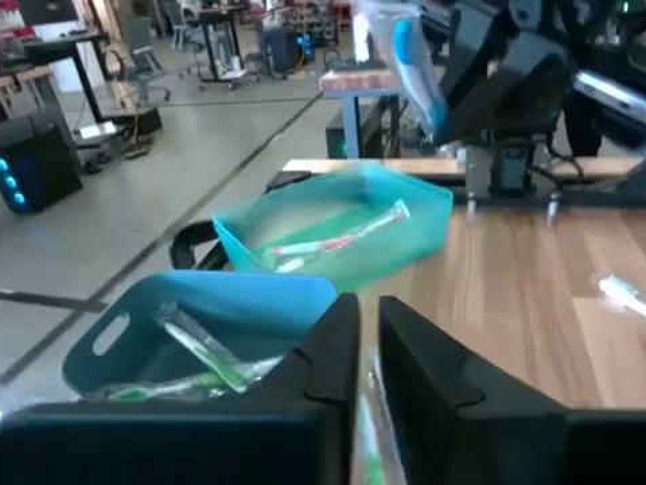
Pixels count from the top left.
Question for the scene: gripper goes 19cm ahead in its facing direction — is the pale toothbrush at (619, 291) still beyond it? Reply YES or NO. YES
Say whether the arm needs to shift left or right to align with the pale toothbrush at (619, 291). right
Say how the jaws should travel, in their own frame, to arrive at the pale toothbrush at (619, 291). right: 28.8cm, down: 14.0cm, forward: 30.5cm
